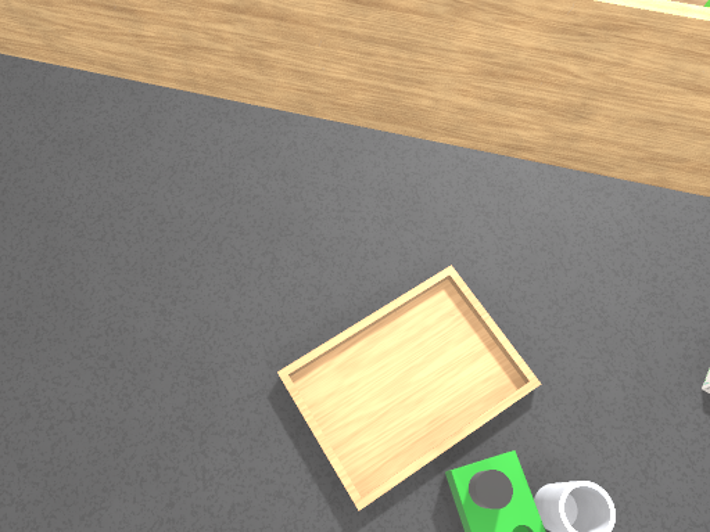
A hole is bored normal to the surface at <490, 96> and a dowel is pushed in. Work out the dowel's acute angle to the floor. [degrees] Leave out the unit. 0
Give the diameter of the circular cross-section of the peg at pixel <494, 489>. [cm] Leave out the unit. 3
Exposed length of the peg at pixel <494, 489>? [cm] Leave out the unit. 3
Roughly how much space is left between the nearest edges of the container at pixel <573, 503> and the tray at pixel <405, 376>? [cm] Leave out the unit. 8
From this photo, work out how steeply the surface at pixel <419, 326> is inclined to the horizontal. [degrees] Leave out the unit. 0
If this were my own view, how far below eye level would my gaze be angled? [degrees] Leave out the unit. 68
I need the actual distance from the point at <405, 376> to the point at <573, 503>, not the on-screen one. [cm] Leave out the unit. 21
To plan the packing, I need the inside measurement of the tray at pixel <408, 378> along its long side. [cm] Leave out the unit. 21
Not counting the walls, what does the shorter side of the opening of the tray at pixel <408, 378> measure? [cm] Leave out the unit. 14
